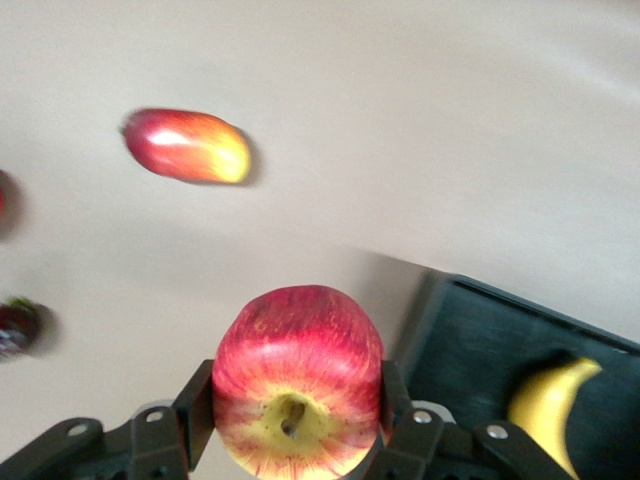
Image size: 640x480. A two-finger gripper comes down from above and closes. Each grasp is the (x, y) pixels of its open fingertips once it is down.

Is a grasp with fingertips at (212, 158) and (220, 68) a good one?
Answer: No

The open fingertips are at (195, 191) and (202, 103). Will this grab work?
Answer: Yes

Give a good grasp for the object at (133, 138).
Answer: [[187, 190], [192, 102]]

